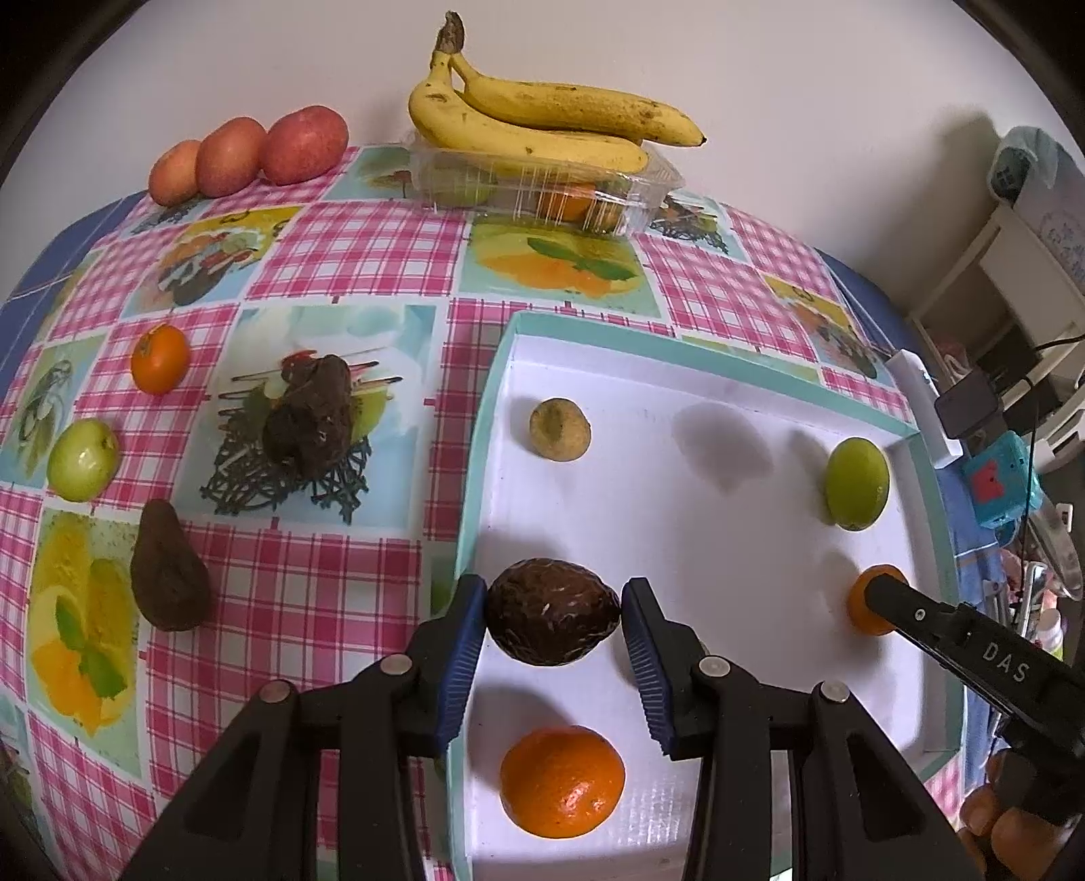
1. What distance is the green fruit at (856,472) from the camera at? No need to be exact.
Depth: 17 centimeters.
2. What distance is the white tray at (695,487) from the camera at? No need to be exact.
Depth: 18 centimeters.
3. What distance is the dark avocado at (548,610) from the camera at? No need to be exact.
Depth: 10 centimeters.
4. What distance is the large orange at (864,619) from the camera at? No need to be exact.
Depth: 15 centimeters.
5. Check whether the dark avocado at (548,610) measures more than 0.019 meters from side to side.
Yes.
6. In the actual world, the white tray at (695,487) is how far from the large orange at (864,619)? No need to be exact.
The distance is about 11 centimeters.
